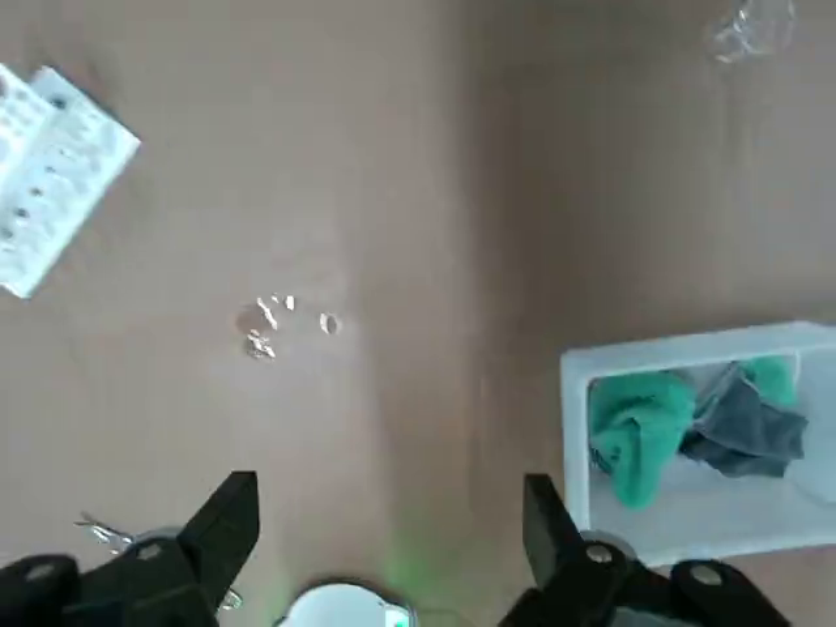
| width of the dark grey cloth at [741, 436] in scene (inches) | 4.7 |
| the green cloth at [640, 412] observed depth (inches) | 22.9 |
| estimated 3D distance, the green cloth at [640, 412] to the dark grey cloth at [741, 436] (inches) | 5.3 |
